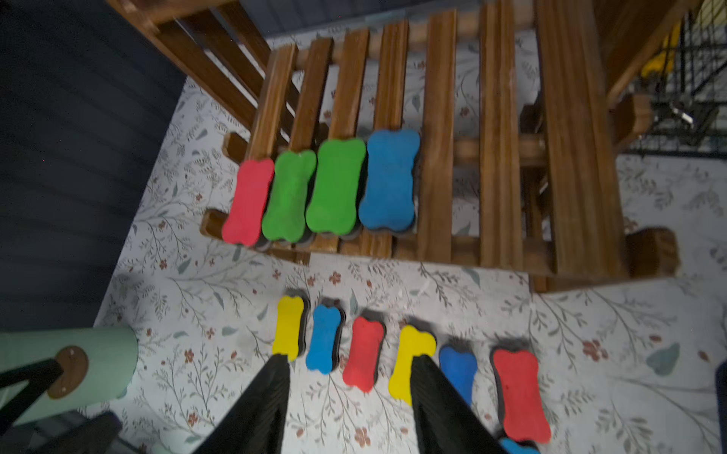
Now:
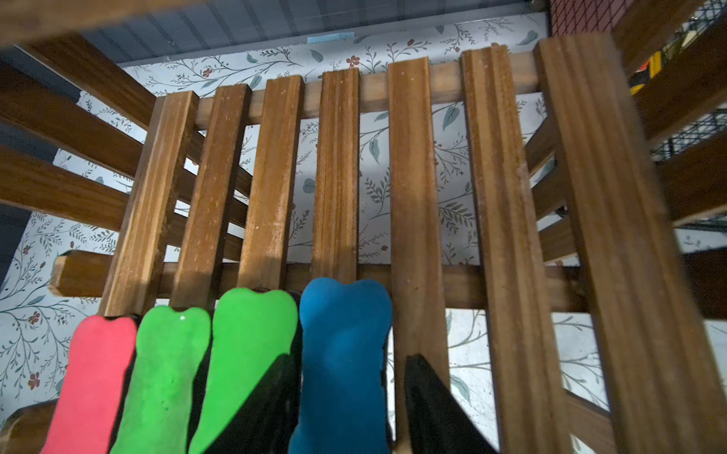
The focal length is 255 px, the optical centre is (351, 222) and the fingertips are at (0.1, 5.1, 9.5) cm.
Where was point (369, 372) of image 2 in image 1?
[405, 170]
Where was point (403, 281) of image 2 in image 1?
[428, 141]
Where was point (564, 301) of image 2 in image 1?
[533, 153]
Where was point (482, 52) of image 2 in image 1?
[495, 2]
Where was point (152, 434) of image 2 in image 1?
[285, 207]
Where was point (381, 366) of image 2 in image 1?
[412, 168]
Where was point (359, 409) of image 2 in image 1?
[398, 188]
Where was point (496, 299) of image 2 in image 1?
[485, 146]
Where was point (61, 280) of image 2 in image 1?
[228, 146]
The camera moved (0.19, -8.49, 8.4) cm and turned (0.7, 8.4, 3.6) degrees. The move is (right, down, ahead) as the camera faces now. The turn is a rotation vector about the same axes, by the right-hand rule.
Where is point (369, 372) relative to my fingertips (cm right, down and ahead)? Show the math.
Match in image 1: (405, 170)
Lens distortion: small, but non-square pixels can throw off triangulation
Depth by eye ≈ 9.6 cm
Right of the camera ≈ 0.7 cm
Down from the camera ≈ 5.3 cm
Offset = (right, down, depth) - fingertips = (0.7, 5.3, 9.6) - (0.1, 5.1, 9.5) = (0.6, 0.2, 0.1) cm
Between the fingers? yes
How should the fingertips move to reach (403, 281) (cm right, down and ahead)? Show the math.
Match in image 1: (428, 141)
Lens distortion: small, but non-square pixels can throw off triangulation
Depth by eye ≈ 12.0 cm
Right of the camera ≈ 2.4 cm
Down from the camera ≈ 2.6 cm
Offset = (right, down, depth) - fingertips = (2.4, 2.6, 12.0) - (0.1, 5.1, 9.5) = (2.3, -2.5, 2.5) cm
Between the fingers? no
